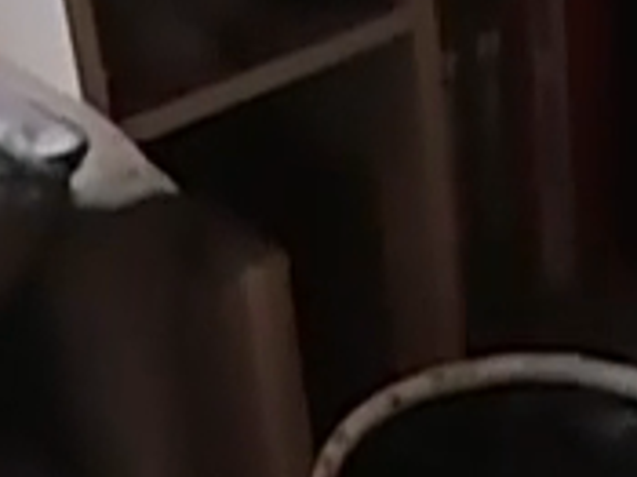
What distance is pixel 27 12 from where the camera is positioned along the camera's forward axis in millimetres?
1127

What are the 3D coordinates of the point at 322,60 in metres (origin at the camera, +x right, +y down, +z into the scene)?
(0.002, -0.113, 1.289)

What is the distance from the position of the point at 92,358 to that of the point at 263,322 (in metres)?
0.265

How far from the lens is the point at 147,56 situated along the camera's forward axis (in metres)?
1.229

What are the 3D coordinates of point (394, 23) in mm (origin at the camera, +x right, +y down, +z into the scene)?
(47, -133, 1268)

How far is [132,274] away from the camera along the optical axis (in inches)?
44.77

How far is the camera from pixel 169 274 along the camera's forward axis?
1.174 meters

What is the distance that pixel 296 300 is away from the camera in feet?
4.720

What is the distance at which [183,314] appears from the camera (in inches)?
47.63

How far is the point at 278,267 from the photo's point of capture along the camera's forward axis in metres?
1.373

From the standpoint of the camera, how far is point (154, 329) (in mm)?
1186

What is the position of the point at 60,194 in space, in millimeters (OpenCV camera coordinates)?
(-134, -23, 1046)

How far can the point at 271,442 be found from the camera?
1424mm
